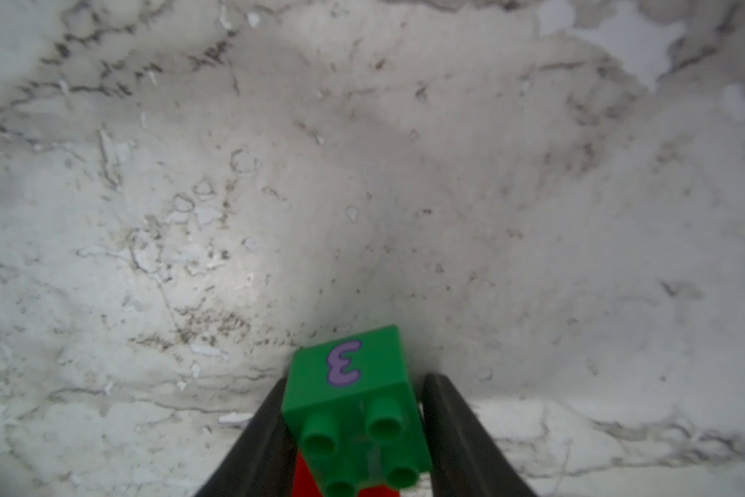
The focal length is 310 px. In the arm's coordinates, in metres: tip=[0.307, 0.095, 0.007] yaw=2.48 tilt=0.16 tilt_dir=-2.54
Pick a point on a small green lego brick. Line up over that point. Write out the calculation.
Small green lego brick: pixel (351, 414)
Going straight down, the gripper lands at: (357, 398)
Offset right in the image: about -0.002 m
Offset up in the image: about 0.011 m (measured parallel to the ground, though from here the point appears below the landing spot)
Image right, in the arm's axes = (cos(yaw), sin(yaw)) = (cos(2.48), sin(2.48)) = (-0.789, 0.614)
Image up, in the arm's axes = (-sin(yaw), cos(yaw)) = (-0.614, -0.789)
Move = offset right * image right + offset up * image up = -0.002 * (-0.789, 0.614) + 0.011 * (-0.614, -0.789) = (-0.005, -0.010) m
New position = tip + move = (0.307, 0.095) + (-0.005, -0.010) = (0.302, 0.085) m
Distance to move = sqrt((-0.005)^2 + (-0.010)^2) = 0.011 m
Lined up before the move (within 0.02 m)? 0.011 < 0.02, so yes
